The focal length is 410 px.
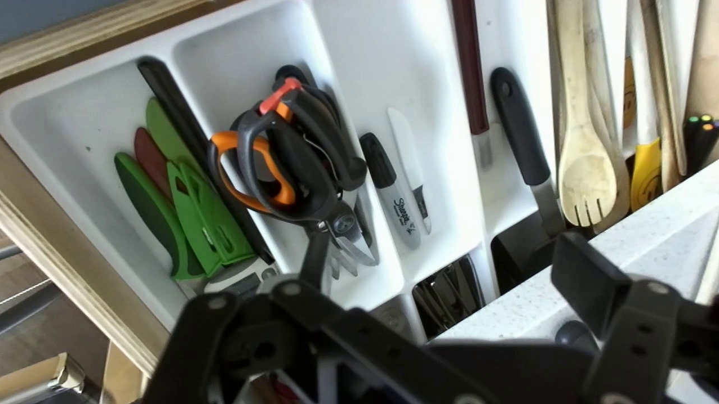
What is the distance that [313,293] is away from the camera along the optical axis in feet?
0.37

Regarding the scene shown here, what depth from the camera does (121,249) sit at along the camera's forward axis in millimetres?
285

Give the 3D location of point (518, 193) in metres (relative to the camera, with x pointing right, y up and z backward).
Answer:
(0.163, 0.009, -0.423)

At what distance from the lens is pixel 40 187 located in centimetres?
24.3

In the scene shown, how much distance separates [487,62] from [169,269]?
32.4cm

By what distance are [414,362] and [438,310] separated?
36.9 centimetres

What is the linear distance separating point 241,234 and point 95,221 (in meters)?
0.10

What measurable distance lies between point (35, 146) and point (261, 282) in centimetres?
18.7

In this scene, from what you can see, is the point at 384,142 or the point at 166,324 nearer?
the point at 166,324

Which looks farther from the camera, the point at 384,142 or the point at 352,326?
the point at 384,142

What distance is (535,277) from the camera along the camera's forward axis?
1.165ft

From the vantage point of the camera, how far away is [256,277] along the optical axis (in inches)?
14.07

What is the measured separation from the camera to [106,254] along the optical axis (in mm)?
275

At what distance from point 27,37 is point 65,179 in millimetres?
90

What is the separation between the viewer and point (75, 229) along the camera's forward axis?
0.844 ft

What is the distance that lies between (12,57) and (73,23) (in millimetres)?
34

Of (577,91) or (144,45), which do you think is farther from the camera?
(577,91)

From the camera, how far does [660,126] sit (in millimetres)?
432

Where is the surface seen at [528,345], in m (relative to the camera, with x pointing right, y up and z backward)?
(0.039, -0.033, -0.096)

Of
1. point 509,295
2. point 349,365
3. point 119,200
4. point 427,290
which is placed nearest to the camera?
point 349,365

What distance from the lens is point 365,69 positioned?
13.29 inches

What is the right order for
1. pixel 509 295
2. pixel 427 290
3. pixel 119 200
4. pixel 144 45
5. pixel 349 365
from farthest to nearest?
1. pixel 427 290
2. pixel 509 295
3. pixel 119 200
4. pixel 144 45
5. pixel 349 365

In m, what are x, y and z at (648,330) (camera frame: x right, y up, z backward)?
(0.064, -0.028, -0.091)
